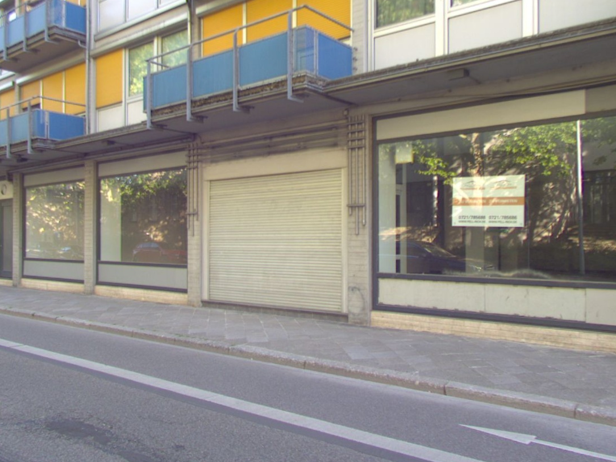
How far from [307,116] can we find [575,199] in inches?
554

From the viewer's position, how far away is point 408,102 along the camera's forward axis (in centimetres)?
893

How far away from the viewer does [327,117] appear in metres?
9.80

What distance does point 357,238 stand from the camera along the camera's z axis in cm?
945

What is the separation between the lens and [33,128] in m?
13.1

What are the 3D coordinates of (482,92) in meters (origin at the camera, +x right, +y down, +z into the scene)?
(2.44, -1.90, 8.28)

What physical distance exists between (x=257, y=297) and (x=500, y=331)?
4535mm

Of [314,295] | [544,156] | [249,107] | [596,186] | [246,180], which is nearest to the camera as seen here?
[249,107]

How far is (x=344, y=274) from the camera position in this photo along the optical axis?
31.8ft

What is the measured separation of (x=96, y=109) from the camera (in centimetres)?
1407

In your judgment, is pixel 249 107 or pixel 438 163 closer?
pixel 249 107

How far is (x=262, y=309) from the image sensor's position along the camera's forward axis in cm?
1071

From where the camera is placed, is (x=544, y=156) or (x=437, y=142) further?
(x=544, y=156)

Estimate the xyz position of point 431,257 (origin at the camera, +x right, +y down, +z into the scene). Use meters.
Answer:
(4.15, 0.88, 19.71)

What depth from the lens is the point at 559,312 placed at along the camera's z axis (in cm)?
777

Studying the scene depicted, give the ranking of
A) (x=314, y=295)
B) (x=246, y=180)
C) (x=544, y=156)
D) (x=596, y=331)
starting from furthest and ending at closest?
1. (x=544, y=156)
2. (x=246, y=180)
3. (x=314, y=295)
4. (x=596, y=331)

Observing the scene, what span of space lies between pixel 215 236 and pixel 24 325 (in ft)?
13.3

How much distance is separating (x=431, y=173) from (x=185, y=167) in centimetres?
795

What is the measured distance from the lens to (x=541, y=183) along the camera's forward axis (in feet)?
63.7

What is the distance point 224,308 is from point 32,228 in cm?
876

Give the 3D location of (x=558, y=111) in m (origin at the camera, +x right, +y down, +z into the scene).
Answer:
(3.27, -1.52, 7.79)

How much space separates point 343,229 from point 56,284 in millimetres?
9436

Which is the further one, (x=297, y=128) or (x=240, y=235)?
(x=240, y=235)
